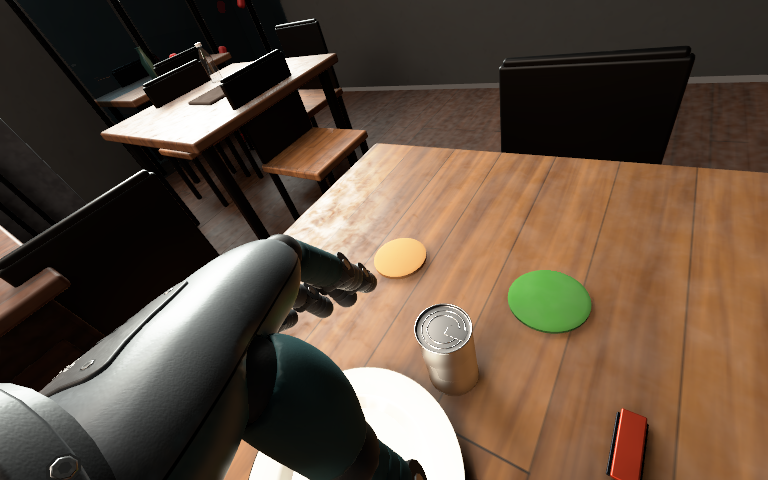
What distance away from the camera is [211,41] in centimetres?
308.8

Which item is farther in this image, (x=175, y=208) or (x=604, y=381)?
(x=175, y=208)

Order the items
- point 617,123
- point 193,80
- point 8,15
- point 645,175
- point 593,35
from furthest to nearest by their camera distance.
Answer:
point 8,15 → point 593,35 → point 193,80 → point 617,123 → point 645,175

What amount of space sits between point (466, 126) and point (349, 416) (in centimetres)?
266.0

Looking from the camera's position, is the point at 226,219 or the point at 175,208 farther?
the point at 226,219

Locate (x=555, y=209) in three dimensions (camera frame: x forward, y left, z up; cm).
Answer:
(65.5, -32.1, 5.7)

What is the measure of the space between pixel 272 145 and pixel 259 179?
0.988 metres

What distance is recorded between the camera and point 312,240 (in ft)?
2.523

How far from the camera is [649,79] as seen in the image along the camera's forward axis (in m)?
0.762

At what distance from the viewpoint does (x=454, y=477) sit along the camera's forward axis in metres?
0.377

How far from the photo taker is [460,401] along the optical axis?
0.448 m

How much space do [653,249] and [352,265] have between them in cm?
55.5

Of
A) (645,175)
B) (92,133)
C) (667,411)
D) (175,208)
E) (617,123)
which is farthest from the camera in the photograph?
(92,133)

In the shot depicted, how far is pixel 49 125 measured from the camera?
114.80 inches

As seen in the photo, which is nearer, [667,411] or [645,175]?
[667,411]

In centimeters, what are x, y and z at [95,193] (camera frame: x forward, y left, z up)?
(326.5, 269.1, 43.4)

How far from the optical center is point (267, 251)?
0.122 meters

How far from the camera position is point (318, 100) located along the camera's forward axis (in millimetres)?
2374

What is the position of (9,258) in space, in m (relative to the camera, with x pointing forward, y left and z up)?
(0.779, 0.833, -0.041)

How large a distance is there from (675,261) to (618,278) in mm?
86

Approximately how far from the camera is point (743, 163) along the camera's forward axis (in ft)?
5.336

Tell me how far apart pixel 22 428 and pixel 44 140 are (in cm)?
407.3

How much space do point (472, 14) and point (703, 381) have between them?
9.879 ft
